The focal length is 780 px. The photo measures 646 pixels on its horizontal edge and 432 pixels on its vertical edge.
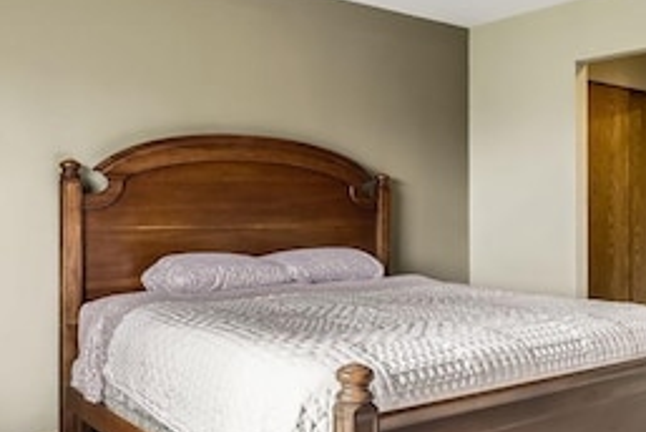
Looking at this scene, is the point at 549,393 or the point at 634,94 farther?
the point at 634,94

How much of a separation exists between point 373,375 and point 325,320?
767mm

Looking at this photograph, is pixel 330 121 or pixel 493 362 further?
pixel 330 121

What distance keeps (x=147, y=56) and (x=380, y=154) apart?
1.64 m

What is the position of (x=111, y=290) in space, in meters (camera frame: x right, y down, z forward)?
(-0.99, 0.35, 3.74)

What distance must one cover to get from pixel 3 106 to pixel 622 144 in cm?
396

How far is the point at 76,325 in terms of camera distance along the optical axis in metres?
3.64

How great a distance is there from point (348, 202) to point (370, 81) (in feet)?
2.63

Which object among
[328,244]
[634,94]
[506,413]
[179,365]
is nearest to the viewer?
[506,413]

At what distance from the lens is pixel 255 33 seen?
4.32 meters

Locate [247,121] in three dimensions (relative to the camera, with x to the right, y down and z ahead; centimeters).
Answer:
(-41, -53, 431)

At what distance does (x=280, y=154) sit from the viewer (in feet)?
14.2

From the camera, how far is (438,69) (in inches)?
205

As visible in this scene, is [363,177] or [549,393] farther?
[363,177]

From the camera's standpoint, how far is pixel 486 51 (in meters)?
5.26

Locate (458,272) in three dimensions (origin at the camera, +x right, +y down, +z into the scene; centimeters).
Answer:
(94, 38, 533)

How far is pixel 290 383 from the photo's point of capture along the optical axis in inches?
81.9

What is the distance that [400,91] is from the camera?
500 cm

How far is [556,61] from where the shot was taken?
4765 millimetres

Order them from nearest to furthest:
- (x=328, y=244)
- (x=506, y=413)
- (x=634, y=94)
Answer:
(x=506, y=413)
(x=328, y=244)
(x=634, y=94)

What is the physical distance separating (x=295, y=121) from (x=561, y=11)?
1807 mm

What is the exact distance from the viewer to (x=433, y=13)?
16.5 ft

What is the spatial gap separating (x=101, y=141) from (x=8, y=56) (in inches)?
22.4
